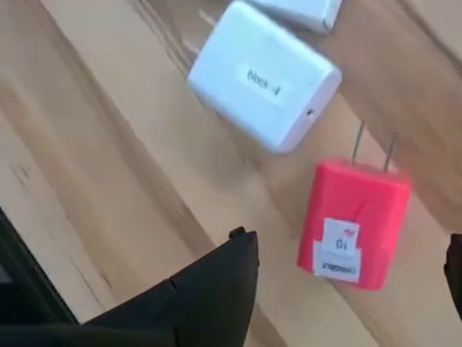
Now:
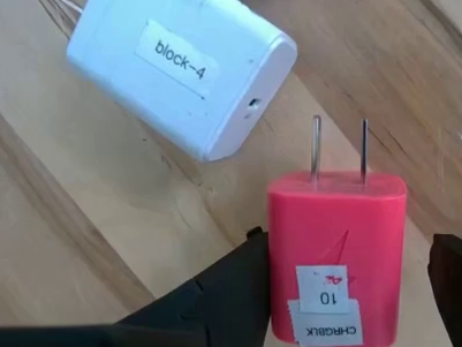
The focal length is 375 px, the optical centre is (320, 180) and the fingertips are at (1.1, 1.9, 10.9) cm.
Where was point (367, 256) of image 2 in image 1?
[376, 221]
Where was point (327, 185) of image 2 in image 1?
[359, 168]
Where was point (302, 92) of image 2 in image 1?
[345, 109]
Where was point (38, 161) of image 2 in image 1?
[148, 154]
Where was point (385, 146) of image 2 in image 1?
[407, 150]
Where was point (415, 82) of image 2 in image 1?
[431, 103]
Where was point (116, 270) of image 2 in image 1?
[197, 237]
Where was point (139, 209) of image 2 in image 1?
[219, 192]
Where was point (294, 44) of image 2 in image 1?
[340, 72]
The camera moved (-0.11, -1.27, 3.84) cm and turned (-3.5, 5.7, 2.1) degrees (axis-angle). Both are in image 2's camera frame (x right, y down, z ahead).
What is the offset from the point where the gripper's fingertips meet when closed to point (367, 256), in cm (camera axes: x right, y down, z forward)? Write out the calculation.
Same point in image 1: (376, 221)
Lens distortion: small
Without the rotation = (376, 221) rotated by (3.5, -5.7, -2.1) degrees = (339, 196)
Shift in y = 196 - 256 = -60 px
Pixels from centre = 196 - 180 = 16 px
Depth = (focal length · move down - pixels from centre · move ahead) / shift = (375 · (-1.27) - 16 · 3.84) / (-60) = (-476.25 - 61.44) / (-60) = -537.69 / (-60) = 9.0 cm
Right of the camera = (x - centre x) · depth / focal length = (367 - 320) · 9.0 / 375 = 1.1 cm
Down from the camera = (y - centre y) · depth / focal length = (256 - 180) · 9.0 / 375 = 1.8 cm
From the fingertips = (right, down, depth) - fingertips = (1.1, 1.8, 9.0) - (1.1, 1.9, 10.9) = (0.0, -0.1, -1.9) cm
Between the fingers? yes
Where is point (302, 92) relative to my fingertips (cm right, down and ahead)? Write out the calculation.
Same point in image 1: (345, 109)
Lens distortion: small
Without the rotation = (345, 109) rotated by (3.5, -5.7, -2.1) degrees = (305, 85)
Shift in y = 85 - 92 = -7 px, too small to triangulate
Estimated depth ≈ 11.2 cm
Right of the camera = (x - centre x) · depth / focal length = (302 - 320) · 11.2 / 375 = -0.5 cm
Down from the camera = (y - centre y) · depth / focal length = (92 - 180) · 11.2 / 375 = -2.6 cm
From the fingertips = (right, down, depth) - fingertips = (-0.5, -2.6, 11.2) - (1.1, 1.9, 10.9) = (-1.6, -4.5, 0.3) cm
Between the fingers? no
